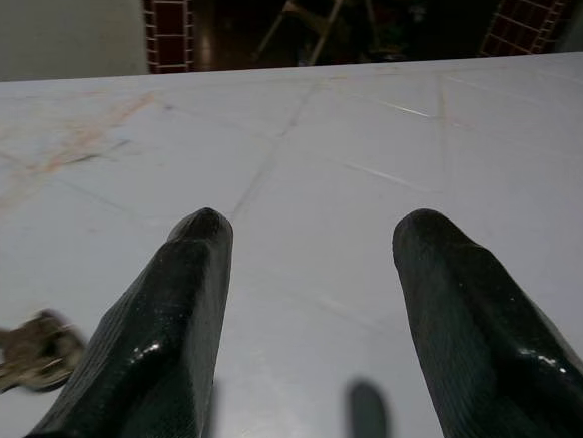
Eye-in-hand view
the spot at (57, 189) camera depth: 21 cm
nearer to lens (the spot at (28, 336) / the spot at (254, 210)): The spot at (28, 336)
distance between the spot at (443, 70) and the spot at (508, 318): 46 cm
